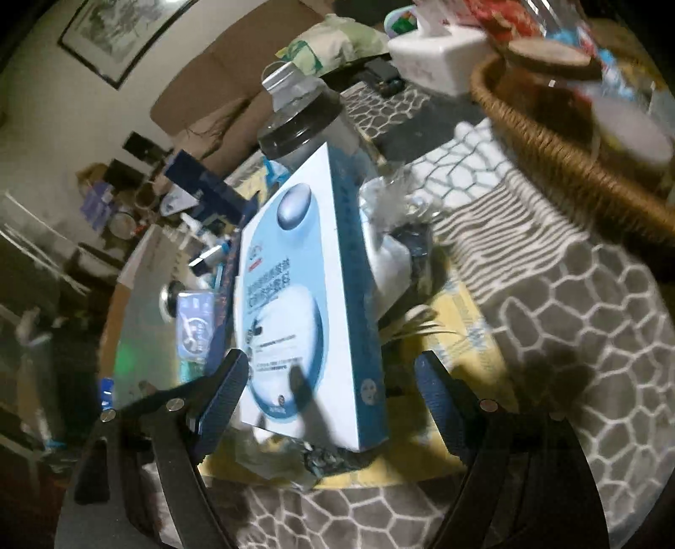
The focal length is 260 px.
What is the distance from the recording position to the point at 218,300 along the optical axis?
28.6 centimetres

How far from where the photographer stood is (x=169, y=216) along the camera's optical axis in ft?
3.64

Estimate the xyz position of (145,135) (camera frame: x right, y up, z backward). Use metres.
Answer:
(-1.310, 1.026, -1.251)

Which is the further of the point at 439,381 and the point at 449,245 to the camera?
the point at 449,245

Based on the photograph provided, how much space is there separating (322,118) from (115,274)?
1.78 meters

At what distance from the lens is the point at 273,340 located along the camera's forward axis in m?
0.16

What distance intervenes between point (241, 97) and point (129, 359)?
147.3 cm

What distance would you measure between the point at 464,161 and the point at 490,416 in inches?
9.50

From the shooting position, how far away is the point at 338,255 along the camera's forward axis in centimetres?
13.0

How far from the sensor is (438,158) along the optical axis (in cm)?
24.1

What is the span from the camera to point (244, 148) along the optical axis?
94.6cm

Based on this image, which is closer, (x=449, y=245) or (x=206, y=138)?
(x=449, y=245)

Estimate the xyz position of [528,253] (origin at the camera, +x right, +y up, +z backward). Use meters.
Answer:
(0.147, 0.021, -0.152)

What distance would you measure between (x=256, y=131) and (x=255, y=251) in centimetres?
95.3

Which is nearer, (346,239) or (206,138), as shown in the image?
(346,239)

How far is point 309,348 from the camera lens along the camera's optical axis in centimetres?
13.2

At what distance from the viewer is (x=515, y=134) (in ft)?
0.41
